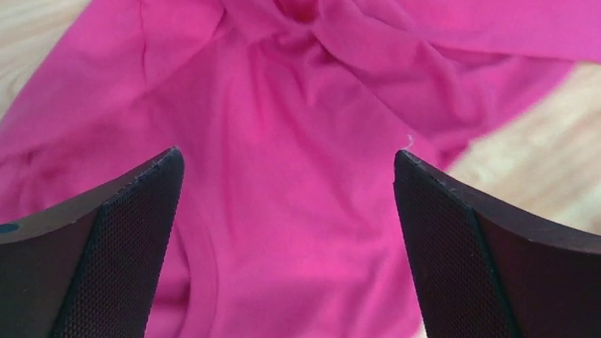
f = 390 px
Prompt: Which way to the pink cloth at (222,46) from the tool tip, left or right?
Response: The pink cloth at (222,46)? left.

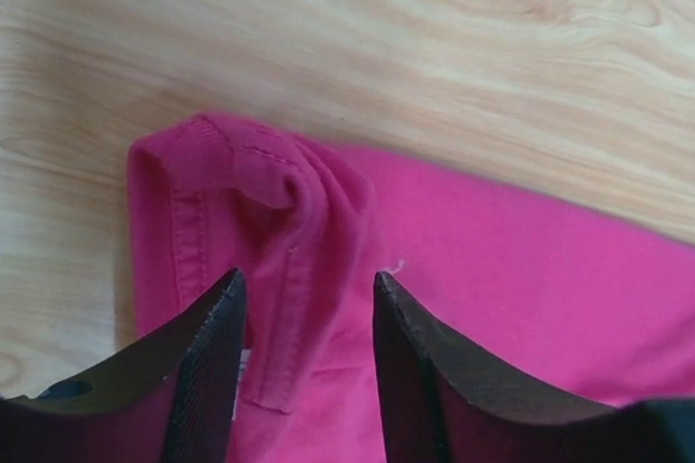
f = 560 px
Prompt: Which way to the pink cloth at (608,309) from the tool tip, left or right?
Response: The pink cloth at (608,309)? right.

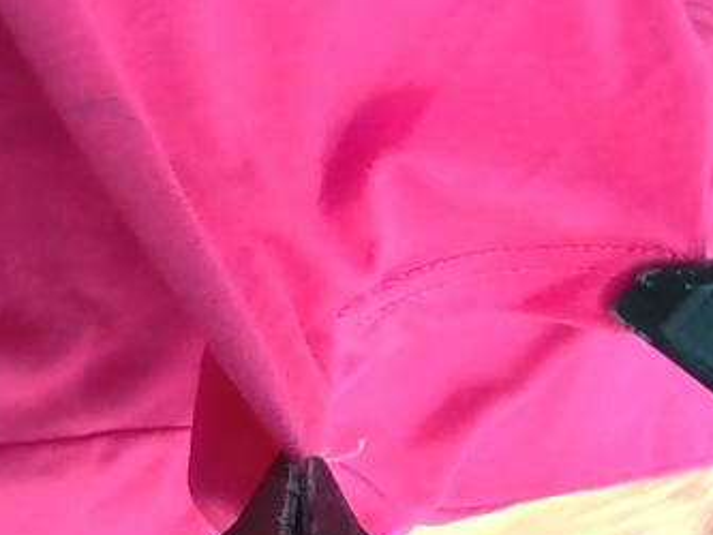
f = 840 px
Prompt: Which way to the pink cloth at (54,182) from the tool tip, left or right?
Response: The pink cloth at (54,182)? left.

